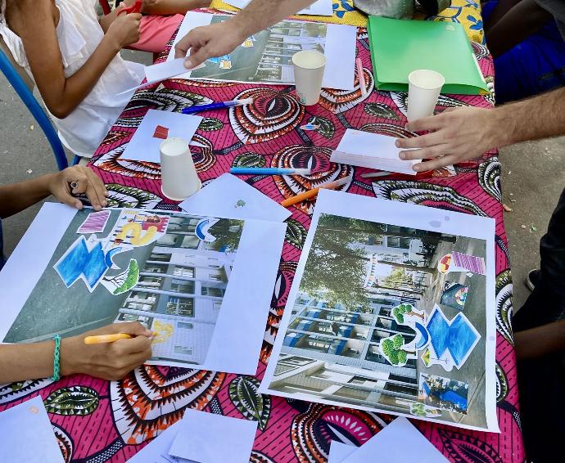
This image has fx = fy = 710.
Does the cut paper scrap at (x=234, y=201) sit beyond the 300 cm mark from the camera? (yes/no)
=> No
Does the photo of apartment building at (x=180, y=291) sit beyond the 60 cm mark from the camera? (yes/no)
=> Yes
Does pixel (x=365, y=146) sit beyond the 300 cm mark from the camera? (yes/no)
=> No
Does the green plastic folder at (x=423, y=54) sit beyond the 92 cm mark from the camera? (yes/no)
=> Yes
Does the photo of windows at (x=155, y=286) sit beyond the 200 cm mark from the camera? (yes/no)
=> No
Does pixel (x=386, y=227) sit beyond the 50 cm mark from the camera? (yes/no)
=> Yes
